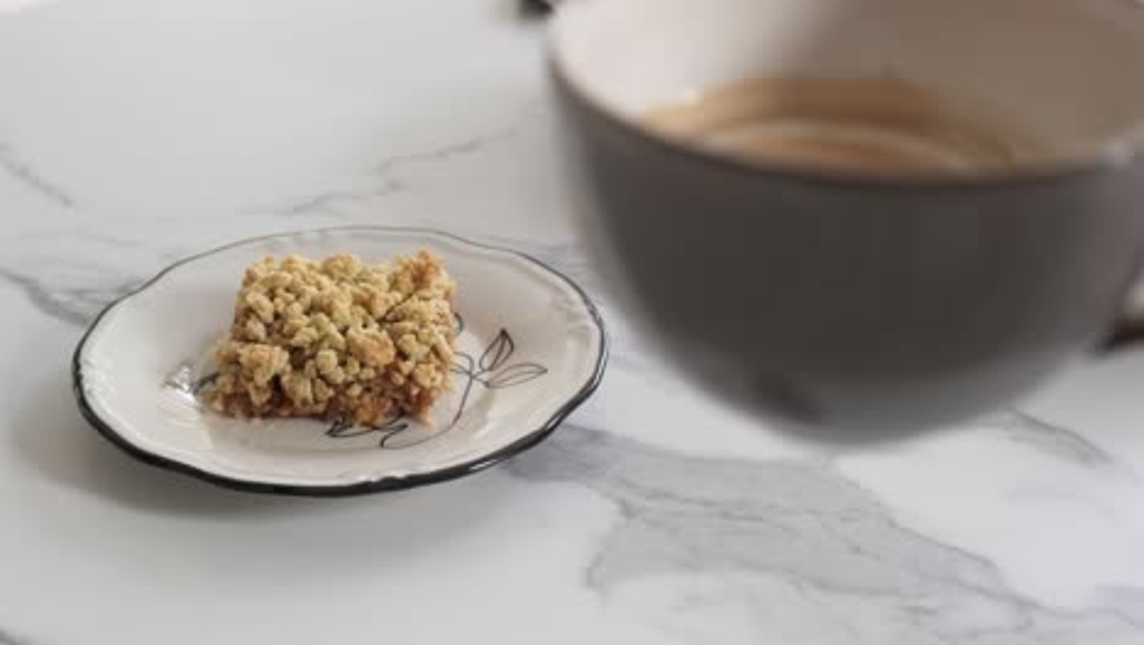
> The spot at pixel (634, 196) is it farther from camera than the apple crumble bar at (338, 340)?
No.
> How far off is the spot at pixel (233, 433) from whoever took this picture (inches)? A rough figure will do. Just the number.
28
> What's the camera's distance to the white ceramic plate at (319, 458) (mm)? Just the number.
702
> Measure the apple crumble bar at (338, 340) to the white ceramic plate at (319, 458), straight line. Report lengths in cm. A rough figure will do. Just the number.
4
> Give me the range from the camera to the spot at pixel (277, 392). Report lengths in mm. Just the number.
722
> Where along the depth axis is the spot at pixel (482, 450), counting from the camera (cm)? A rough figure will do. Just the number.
69
